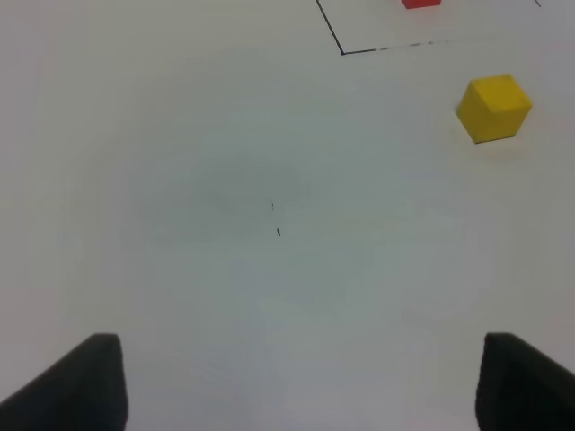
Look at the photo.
| approach-axis distance from the jaw tips to the yellow cube at column 494, row 108 | 340 millimeters |
| the yellow cube at column 494, row 108 horizontal side vs hand | Right |
